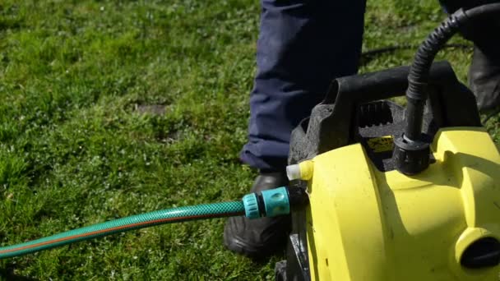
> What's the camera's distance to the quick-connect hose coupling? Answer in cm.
107.0
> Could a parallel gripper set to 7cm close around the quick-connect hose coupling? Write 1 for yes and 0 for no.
1
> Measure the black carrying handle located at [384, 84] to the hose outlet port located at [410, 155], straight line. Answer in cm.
8.8
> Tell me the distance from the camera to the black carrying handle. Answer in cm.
99.6
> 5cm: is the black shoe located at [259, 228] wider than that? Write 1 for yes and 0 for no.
1
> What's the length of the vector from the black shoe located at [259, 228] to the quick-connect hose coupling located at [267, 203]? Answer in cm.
37.0
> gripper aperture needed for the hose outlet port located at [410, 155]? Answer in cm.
4.3
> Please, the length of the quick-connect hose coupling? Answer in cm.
5.3
